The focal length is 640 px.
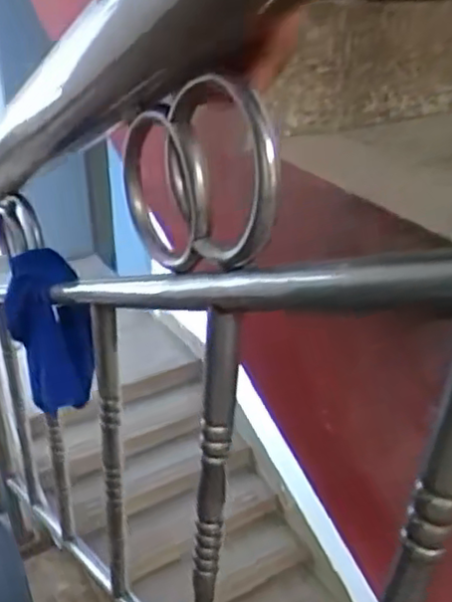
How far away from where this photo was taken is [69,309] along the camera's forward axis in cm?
74.6

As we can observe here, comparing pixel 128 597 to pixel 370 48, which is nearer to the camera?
pixel 370 48

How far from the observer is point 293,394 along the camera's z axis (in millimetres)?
710

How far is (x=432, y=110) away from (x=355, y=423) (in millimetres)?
410

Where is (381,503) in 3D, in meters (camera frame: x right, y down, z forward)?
(0.152, 0.198, 0.605)

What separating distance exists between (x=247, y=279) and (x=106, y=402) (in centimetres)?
35.8

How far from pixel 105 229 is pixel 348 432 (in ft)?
1.128

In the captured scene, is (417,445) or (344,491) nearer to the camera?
(417,445)

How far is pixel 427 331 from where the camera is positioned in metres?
0.486

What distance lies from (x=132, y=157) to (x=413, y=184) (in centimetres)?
31.5

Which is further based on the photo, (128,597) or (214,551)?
(128,597)

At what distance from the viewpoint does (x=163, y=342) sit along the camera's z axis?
2.261 meters

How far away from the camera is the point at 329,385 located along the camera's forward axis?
0.651 meters

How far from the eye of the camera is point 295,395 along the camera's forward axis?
708 mm

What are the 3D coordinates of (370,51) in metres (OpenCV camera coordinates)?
(0.157, -0.269, 0.705)

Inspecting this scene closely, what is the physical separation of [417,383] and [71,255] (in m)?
0.424

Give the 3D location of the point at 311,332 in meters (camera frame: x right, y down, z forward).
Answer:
(0.090, 0.034, 0.665)

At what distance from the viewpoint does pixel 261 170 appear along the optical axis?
0.343 meters

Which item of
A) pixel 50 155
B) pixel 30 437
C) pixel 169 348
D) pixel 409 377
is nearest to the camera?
pixel 409 377

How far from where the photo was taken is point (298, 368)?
694 mm

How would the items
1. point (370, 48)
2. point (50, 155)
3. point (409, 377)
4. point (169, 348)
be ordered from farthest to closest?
point (169, 348) > point (370, 48) > point (50, 155) > point (409, 377)

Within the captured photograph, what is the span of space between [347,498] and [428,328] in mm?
250

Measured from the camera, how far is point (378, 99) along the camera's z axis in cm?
72.7
